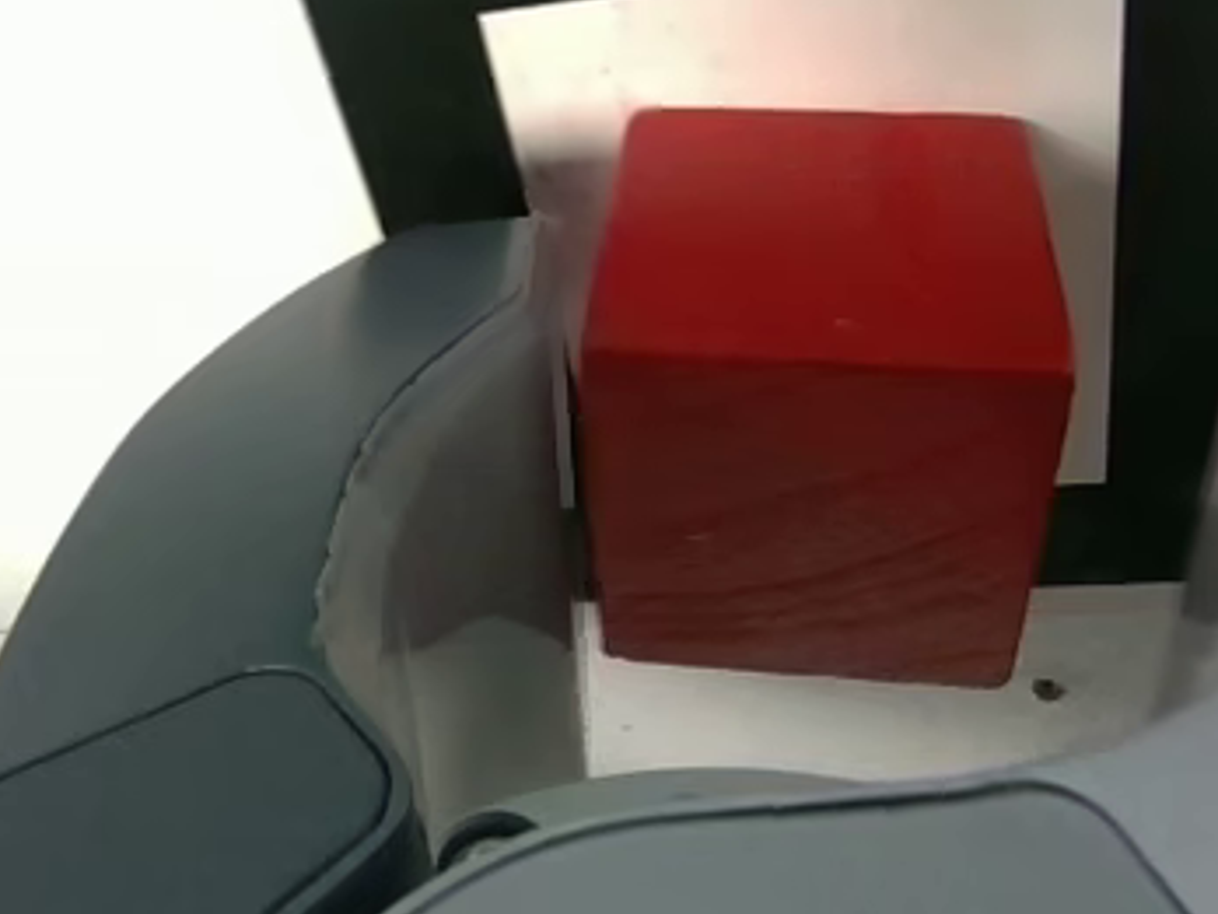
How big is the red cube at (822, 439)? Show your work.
Real span ≈ 5.4 cm
Opposite edges: (812, 670), (838, 114)
Span in the image = √((838 − 812)² + (670 − 114)²) = 557 px
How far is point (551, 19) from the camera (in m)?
0.138
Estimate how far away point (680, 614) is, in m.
0.130
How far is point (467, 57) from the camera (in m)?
0.142
